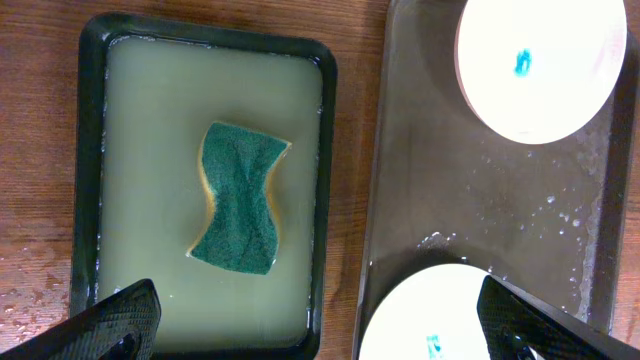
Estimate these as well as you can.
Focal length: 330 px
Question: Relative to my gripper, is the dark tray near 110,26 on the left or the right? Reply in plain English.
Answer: To reach the dark tray near 110,26, the hand has to go left.

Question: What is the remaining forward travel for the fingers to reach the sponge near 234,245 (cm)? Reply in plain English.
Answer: Measured along the approach axis, the fingertips are short of the sponge near 234,245 by 14.4 cm.

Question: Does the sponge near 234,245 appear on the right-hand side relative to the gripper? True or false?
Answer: false

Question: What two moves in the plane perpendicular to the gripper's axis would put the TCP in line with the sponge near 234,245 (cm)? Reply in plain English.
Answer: The sideways and vertical offset from the gripper's axis to the sponge near 234,245 is 7.2 cm left and 9.2 cm down.

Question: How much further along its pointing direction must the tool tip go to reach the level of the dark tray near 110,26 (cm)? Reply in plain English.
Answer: The approach-axis offset between the TCP and the dark tray near 110,26 is 19.1 cm.

